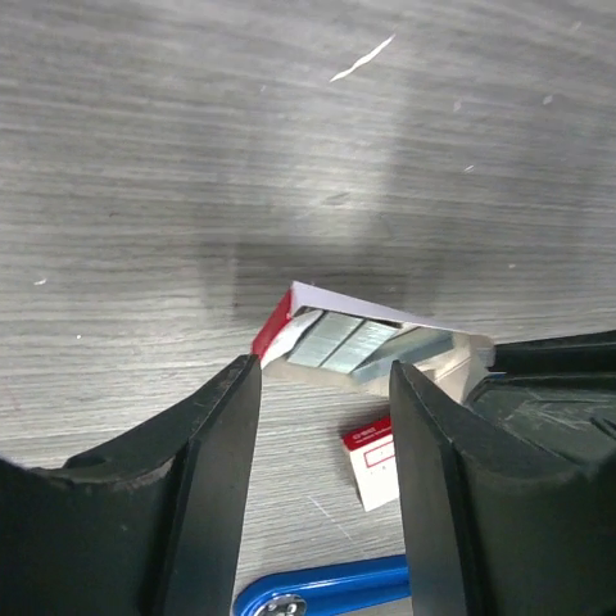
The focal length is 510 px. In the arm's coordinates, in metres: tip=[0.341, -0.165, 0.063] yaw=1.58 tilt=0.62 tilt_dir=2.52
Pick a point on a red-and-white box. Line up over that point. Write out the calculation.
Red-and-white box: pixel (368, 445)
Going straight down, the gripper lands at: (273, 307)
Gap right in the image ≈ 0.036 m
Gap up in the image ≈ -0.065 m
Image right, in the arm's axes = (cos(yaw), sin(yaw)) = (cos(1.58), sin(1.58)) = (-0.009, 1.000)
Image up, in the arm's axes = (-sin(yaw), cos(yaw)) = (-1.000, -0.009)
Move = gap right × image right + gap up × image up = 0.036 × (-0.009, 1.000) + (-0.065) × (-1.000, -0.009) = (0.065, 0.037) m
New position = tip + move = (0.341, -0.165) + (0.065, 0.037) = (0.406, -0.128) m
Length of the move = √(0.065² + 0.037²) = 0.075 m
Already lined up (within 0.02 m)? 0.075 ≥ 0.02, so no
